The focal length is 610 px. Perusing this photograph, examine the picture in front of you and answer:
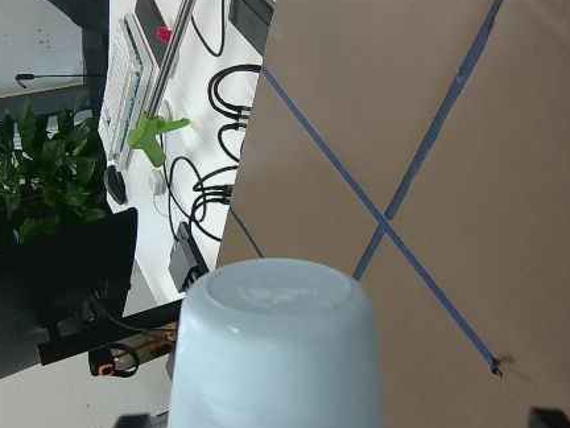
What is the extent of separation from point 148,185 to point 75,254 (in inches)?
15.51

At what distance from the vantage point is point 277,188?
0.73 metres

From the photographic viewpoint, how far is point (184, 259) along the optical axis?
1.25 m

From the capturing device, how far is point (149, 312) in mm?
1207

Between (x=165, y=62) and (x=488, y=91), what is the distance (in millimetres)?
595

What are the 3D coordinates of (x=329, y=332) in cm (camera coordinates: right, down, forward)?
(1.2, 3.2, 16.8)

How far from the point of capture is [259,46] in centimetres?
76.3

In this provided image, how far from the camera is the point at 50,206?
287.0 cm

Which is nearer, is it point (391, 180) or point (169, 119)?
point (391, 180)

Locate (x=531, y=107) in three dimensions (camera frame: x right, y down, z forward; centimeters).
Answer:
(16.2, -7.0, 40.1)

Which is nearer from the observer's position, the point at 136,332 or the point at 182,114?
the point at 182,114

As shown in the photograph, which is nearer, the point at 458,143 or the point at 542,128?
the point at 542,128

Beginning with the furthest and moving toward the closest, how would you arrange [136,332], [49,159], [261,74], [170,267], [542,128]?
1. [49,159]
2. [170,267]
3. [136,332]
4. [261,74]
5. [542,128]

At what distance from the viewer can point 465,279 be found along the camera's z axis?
49.7 cm

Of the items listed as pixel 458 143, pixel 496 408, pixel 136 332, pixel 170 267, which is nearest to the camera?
pixel 458 143

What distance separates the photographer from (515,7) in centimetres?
39.0

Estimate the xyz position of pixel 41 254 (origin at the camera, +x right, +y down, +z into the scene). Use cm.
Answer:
(-38.6, 6.4, 97.9)

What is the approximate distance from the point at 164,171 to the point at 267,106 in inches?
24.12

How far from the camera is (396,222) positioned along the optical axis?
0.55m

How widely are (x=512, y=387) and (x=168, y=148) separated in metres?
0.90

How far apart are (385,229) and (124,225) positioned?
589mm

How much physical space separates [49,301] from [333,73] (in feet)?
2.47

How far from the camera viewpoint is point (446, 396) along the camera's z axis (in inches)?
22.03
